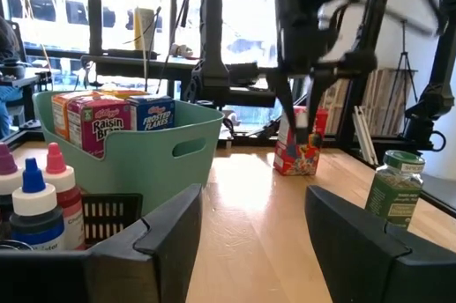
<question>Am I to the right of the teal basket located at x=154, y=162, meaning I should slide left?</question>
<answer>Yes</answer>
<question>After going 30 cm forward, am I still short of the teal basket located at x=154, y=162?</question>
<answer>No</answer>
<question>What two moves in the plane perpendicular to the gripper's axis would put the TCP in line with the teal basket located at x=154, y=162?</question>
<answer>Left 9.3 cm, down 7.3 cm</answer>
